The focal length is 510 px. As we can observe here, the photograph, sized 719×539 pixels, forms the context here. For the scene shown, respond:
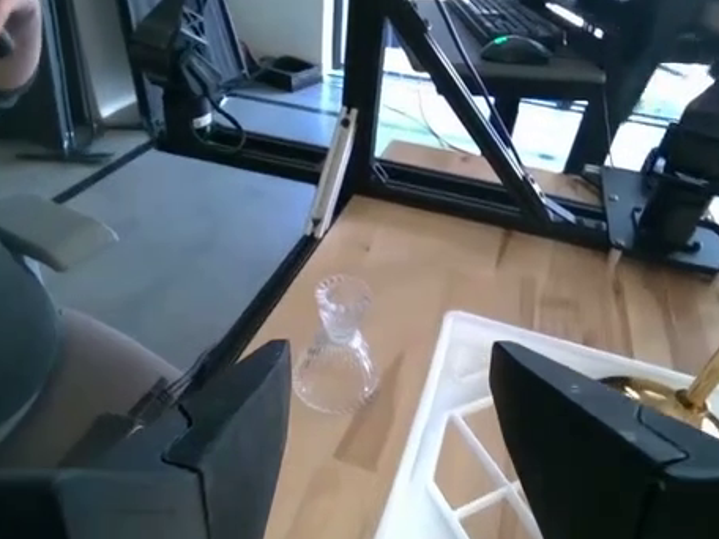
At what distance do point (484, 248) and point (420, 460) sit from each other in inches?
16.17

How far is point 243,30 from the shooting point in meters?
3.295

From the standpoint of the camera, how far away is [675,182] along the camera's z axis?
1.721 feet

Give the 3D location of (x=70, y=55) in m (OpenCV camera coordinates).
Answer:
(-1.332, -0.984, 2.306)

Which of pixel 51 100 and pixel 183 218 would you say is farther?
pixel 51 100

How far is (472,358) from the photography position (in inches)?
9.07

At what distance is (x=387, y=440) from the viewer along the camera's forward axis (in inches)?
14.25

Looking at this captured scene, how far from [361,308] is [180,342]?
4.221 feet

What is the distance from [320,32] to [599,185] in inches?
118.89

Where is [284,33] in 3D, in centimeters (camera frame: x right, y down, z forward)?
(-48.4, -152.5, 327.9)

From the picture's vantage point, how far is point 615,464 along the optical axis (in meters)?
0.066

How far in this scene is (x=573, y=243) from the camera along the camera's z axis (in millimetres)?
583

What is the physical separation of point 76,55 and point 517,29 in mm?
2179

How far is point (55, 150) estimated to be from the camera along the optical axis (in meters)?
2.404

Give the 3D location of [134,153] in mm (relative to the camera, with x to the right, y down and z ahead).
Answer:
(-1088, -562, 2443)

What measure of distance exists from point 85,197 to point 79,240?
5.395 feet

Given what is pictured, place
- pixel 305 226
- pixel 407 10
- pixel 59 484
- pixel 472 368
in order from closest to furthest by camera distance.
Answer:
pixel 59 484
pixel 472 368
pixel 407 10
pixel 305 226

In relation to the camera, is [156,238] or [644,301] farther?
[156,238]

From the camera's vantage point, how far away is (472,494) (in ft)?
1.100

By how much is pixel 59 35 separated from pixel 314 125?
1.256 metres

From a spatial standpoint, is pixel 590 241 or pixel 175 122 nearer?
pixel 590 241

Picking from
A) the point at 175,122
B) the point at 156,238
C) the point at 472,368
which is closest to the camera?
the point at 472,368

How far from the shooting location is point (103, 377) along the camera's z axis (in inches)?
23.77
